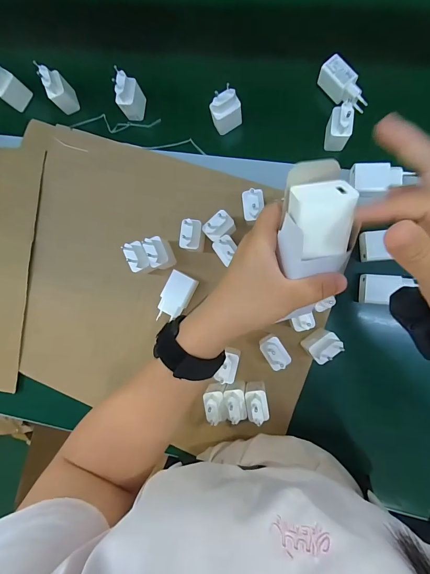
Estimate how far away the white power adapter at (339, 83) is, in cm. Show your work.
Opposite edges: (320, 67), (363, 111)
Real size: about 8.6 cm
Size in pixels = sqrt((363 - 320)^2 + (111 - 67)^2) = 62 px
Focal length: about 310 px
Distance from the camera = focal length * real size / size in pixels = 310 * 8.6 / 62 = 43.0 cm
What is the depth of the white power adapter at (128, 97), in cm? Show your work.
Opposite edges: (114, 65), (143, 119)
Real size: about 9.1 cm
Size in pixels = sqrt((143 - 114)^2 + (119 - 65)^2) = 61 px
Distance from the camera = focal length * real size / size in pixels = 310 * 9.1 / 61 = 46.2 cm
